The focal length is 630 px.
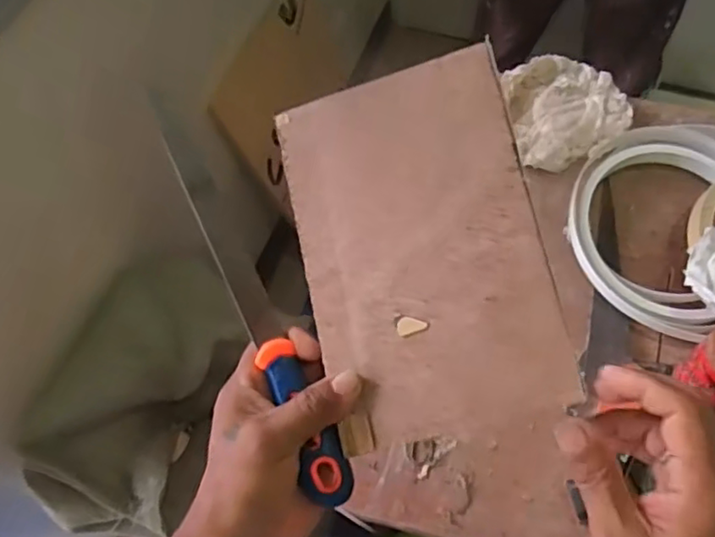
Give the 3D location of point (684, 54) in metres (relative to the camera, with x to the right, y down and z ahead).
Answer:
(0.972, -0.637, 1.779)

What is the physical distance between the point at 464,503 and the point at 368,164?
15.54 inches

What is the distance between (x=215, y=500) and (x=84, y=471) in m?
0.782

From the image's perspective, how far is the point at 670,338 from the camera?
66.6cm

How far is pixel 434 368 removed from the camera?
14.30 inches

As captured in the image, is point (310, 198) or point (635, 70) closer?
point (310, 198)

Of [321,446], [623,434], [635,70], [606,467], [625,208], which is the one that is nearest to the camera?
[606,467]

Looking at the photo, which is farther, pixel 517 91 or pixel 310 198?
pixel 517 91

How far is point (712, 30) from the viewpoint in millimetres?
1737

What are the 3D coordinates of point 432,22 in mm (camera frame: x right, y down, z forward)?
(233, -739, 1903)

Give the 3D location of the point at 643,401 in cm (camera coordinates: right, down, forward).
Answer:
(14.6, 6.8, 30.3)

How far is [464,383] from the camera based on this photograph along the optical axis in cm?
35.6

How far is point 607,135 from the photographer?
2.530 feet

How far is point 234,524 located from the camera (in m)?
0.350

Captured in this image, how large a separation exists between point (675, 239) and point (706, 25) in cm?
137.4

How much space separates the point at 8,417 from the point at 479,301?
0.821m

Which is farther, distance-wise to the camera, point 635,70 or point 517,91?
point 635,70

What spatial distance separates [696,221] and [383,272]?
17.89 inches

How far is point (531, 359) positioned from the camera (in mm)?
346

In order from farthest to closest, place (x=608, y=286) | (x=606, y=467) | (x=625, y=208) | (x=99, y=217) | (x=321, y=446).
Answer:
1. (x=99, y=217)
2. (x=625, y=208)
3. (x=608, y=286)
4. (x=321, y=446)
5. (x=606, y=467)

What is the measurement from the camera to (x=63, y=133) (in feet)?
2.946

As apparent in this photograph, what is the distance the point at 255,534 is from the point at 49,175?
694 mm

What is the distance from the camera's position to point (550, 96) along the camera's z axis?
0.812 m
